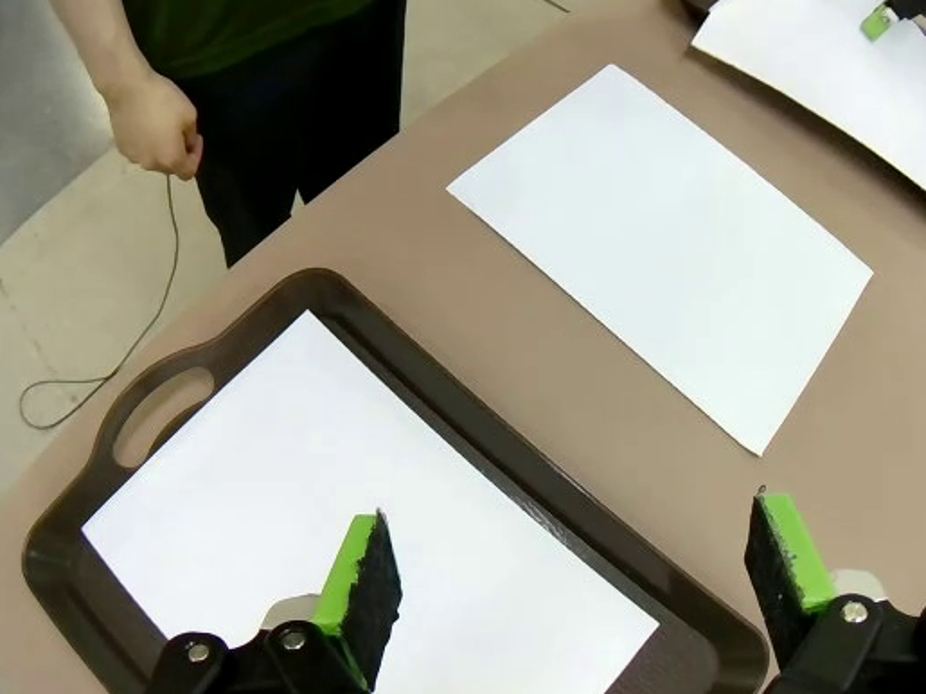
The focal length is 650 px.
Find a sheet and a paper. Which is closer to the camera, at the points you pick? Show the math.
Sheet: pixel (786, 31), depth: about 62.0 cm
Paper: pixel (730, 292), depth: about 47.9 cm
Compare the depths: 47.9 < 62.0
Closer to the camera: paper
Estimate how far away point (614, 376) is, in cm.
43.3
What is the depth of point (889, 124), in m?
0.60
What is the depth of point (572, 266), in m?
0.46
